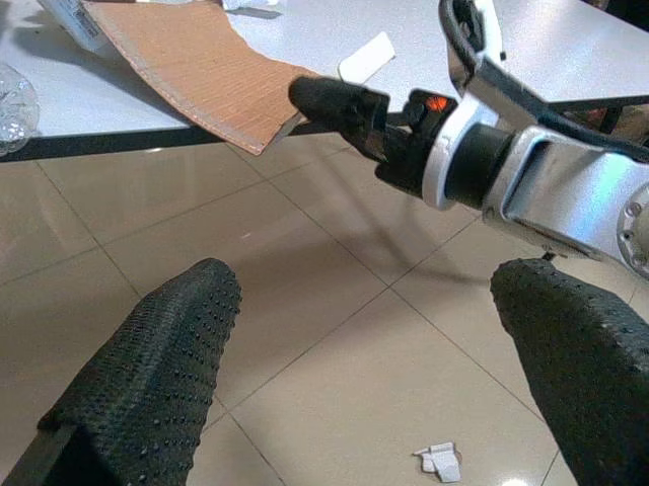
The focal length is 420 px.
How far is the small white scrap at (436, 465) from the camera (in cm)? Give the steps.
Actual size: about 7.4 cm
Edge pixels: (421, 469), (458, 460)
Size in the image = sqrt((458 - 421)^2 + (469 - 460)^2) = 38 px
Distance from the camera = focal length * actual size / size in the image = 420 * 7.4 / 38 = 81.8 cm
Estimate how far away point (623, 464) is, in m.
0.061
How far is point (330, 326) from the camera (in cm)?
91.9
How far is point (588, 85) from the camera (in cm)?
53.0
